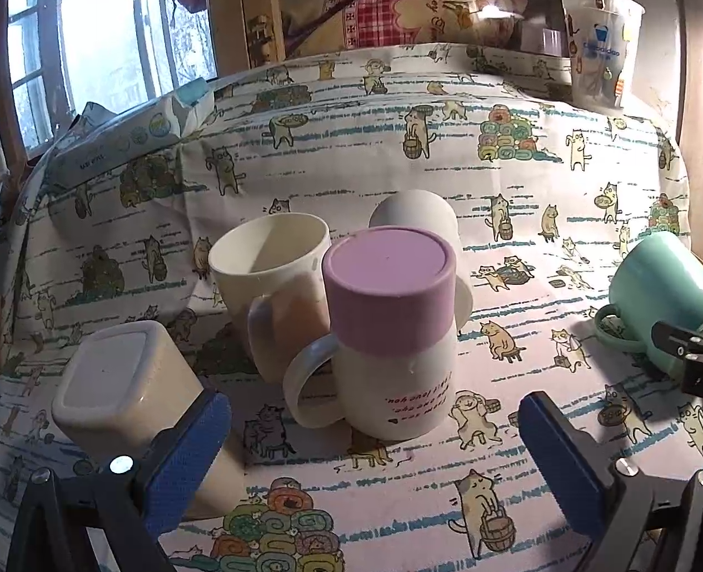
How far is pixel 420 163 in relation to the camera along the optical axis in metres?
0.323

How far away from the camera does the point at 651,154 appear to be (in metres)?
0.306

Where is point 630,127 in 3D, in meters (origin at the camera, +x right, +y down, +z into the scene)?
(0.354, -0.209, 0.294)

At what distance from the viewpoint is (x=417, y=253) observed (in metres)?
0.159

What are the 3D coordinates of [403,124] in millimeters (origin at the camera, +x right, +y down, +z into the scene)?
(48, -157, 304)

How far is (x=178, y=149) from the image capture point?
305mm

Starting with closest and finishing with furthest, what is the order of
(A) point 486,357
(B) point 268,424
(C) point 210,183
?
(B) point 268,424 → (A) point 486,357 → (C) point 210,183

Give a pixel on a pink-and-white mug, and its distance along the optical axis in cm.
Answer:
[393,334], 14.9 cm

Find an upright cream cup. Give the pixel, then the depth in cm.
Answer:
(268,278), 18.8 cm

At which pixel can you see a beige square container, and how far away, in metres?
[135,406], 0.106 metres

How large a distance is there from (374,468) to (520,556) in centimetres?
9.9

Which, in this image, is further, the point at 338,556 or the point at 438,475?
the point at 438,475

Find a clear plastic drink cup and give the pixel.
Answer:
(599, 50)

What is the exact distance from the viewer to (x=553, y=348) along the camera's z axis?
0.226 m

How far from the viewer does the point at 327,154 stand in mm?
315

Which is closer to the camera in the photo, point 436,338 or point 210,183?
point 436,338

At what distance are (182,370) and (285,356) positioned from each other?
0.056 meters

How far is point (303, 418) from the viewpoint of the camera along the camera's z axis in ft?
0.624

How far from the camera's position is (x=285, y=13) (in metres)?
0.391

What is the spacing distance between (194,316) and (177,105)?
0.215 m
